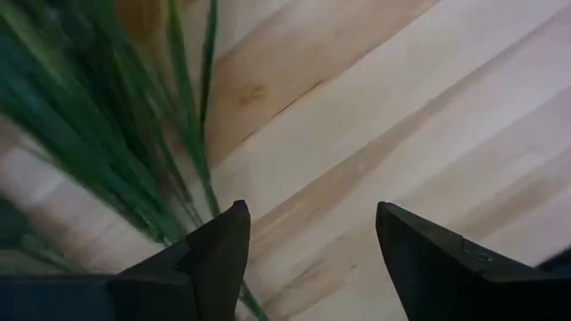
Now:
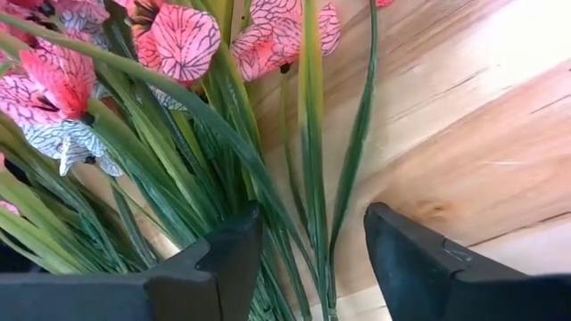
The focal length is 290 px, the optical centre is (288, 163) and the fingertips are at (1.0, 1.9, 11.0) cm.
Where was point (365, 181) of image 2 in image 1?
[215, 66]
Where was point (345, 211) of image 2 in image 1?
[208, 98]
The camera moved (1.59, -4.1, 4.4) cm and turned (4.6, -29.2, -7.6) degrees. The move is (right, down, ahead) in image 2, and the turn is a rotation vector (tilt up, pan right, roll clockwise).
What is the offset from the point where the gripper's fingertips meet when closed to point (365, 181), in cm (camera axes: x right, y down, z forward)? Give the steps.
Same point in image 1: (215, 66)
Lens distortion: small
Corrected for the turn = (215, 66) rotated by (-4.6, 29.2, 7.6) degrees = (378, 92)
Parallax in y = 92 − 181 = -89 px
Pixels from centre = 92 − 163 = -71 px
Depth = (focal length × move down − pixels from centre × move ahead) / parallax = (290 × (-4.1) − (-71) × 4.4) / (-89) = (-1189 − (-312.4)) / (-89) = -876.6 / (-89) = 9.8 cm
Right of the camera = (x − centre x) × depth / focal length = (365 − 288) × 9.8 / 290 = 2.6 cm
Down from the camera = (y − centre y) × depth / focal length = (181 − 163) × 9.8 / 290 = 0.6 cm
Offset = (right, down, depth) − fingertips = (2.6, 0.6, 9.8) − (1.0, 1.9, 11.0) = (1.6, -1.3, -1.2) cm
Between the fingers? maybe
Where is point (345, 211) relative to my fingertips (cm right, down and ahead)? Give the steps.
Same point in image 1: (208, 98)
Lens distortion: small
Corrected for the turn = (208, 98) rotated by (-4.6, 29.2, 7.6) degrees = (367, 123)
Parallax in y = 123 − 211 = -88 px
Pixels from centre = 123 − 163 = -40 px
Depth = (focal length × move down − pixels from centre × move ahead) / parallax = (290 × (-4.1) − (-40) × 4.4) / (-88) = (-1189 − (-176)) / (-88) = -1013 / (-88) = 11.5 cm
Right of the camera = (x − centre x) × depth / focal length = (345 − 288) × 11.5 / 290 = 2.3 cm
Down from the camera = (y − centre y) × depth / focal length = (211 − 163) × 11.5 / 290 = 1.9 cm
Offset = (right, down, depth) − fingertips = (2.3, 1.9, 11.5) − (1.0, 1.9, 11.0) = (1.3, 0.0, 0.5) cm
Between the fingers? maybe
